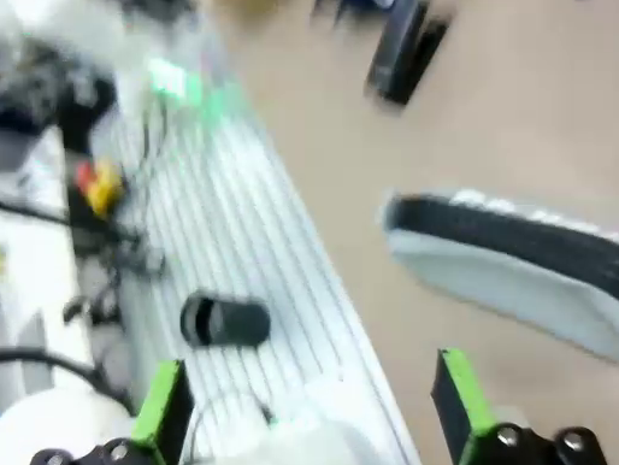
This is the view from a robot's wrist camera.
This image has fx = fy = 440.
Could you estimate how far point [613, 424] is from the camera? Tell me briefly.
The z-distance from the camera to point [613, 424] is 24.5 centimeters.
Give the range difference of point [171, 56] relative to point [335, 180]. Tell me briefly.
The extra depth of point [171, 56] over point [335, 180] is 36.6 centimeters.
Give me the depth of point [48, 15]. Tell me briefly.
The depth of point [48, 15] is 55.8 centimeters.
